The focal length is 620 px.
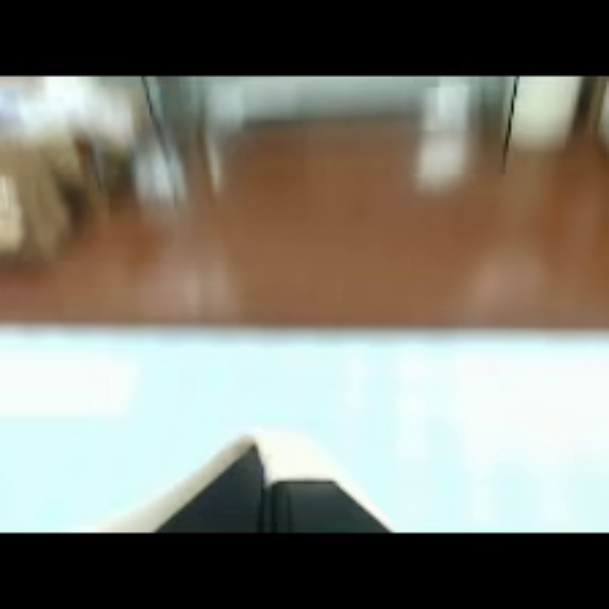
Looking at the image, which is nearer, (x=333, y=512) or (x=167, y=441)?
(x=333, y=512)

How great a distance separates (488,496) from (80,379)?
0.584 meters

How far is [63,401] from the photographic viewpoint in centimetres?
90.3

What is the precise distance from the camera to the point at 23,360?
97.2 centimetres

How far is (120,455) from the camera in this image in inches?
32.48

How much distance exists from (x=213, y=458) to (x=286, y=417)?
0.110 m

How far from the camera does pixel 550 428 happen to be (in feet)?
2.519

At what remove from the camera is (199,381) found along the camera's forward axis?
0.889 metres

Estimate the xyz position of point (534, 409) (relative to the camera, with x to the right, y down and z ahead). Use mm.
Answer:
(342, 90, 790)

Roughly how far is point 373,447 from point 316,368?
0.500 ft

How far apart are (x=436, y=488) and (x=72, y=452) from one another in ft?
1.550

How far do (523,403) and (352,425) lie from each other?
0.220 metres

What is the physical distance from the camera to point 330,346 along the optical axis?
90.2 centimetres

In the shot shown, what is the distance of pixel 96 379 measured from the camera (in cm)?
92.4

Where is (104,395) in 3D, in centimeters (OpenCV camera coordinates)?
(-23.1, 8.3, 89.9)

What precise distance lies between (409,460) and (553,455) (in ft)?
0.553

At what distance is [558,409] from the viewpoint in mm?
786

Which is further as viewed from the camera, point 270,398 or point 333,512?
point 270,398

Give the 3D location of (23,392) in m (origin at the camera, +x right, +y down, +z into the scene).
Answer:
(-0.357, 0.081, 0.923)

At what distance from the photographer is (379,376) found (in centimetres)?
85.2

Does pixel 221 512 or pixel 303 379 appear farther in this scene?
pixel 303 379
